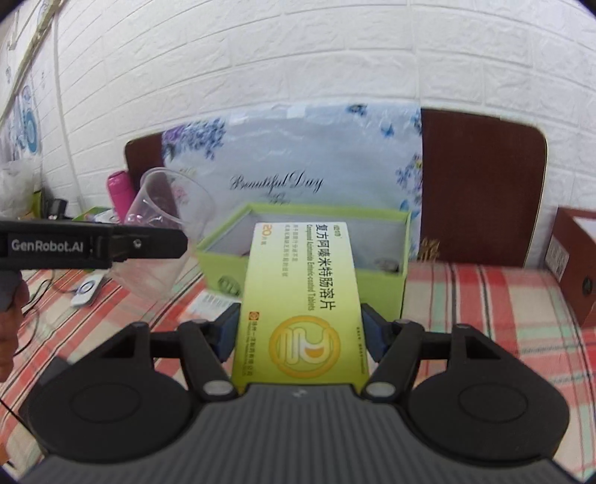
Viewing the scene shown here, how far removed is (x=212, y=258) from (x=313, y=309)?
25.5 cm

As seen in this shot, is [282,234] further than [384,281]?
No

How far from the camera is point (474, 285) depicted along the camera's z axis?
1.125 ft

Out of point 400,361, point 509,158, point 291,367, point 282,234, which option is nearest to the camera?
point 400,361

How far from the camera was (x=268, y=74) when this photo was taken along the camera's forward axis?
0.391 metres

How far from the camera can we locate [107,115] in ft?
1.778

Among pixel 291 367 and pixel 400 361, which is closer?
pixel 400 361

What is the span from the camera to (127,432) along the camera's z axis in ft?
0.116

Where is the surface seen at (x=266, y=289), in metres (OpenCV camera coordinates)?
(-0.016, 0.025, 0.139)

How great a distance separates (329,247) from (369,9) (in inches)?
14.77

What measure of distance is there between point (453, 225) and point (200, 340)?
1.357 ft

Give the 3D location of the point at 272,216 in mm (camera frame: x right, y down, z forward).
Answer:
(-45, -43, 478)

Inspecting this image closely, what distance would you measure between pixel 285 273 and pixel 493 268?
15.62 inches

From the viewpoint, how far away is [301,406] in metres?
0.051

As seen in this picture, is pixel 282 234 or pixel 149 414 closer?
pixel 149 414

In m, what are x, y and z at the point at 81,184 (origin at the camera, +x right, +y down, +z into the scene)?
(-0.744, -0.193, 0.719)

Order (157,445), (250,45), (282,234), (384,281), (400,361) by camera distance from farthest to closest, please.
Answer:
(250,45)
(384,281)
(282,234)
(400,361)
(157,445)

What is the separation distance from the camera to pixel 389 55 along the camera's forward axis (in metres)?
0.319

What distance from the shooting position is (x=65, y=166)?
714 millimetres

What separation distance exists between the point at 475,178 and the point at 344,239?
1.006ft

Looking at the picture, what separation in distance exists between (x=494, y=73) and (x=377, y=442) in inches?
17.84

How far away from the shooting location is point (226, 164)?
1.539ft

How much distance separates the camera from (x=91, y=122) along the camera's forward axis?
22.56 inches
